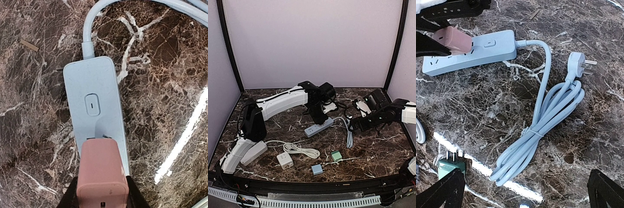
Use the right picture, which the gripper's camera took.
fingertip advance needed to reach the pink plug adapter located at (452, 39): 11.2 centimeters.
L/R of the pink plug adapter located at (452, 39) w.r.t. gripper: Left.
